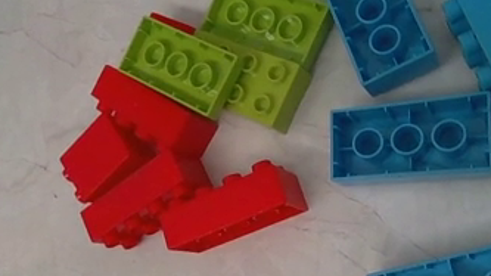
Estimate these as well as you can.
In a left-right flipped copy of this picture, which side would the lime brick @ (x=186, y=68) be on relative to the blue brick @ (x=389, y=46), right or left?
Right.
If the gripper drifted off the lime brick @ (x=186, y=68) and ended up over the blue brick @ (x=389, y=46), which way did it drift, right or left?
Right.
